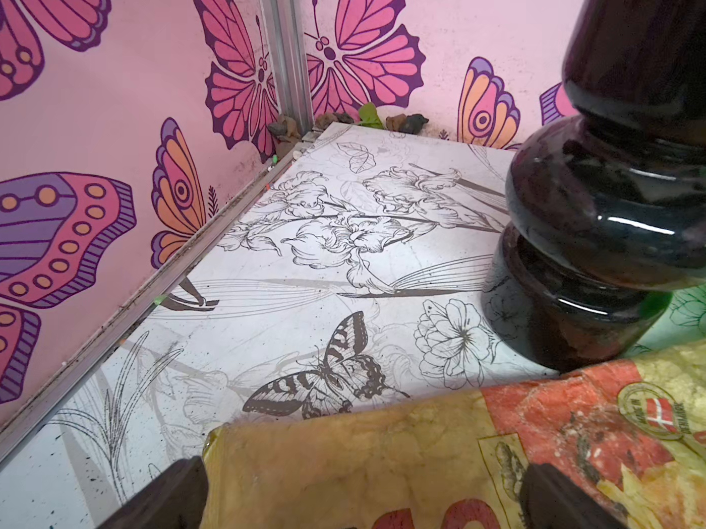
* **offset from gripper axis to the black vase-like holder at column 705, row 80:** right: 3.8 inches; up: 3.7 inches
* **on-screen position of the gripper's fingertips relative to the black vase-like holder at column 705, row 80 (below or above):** below
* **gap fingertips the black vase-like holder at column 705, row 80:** 5.6 inches
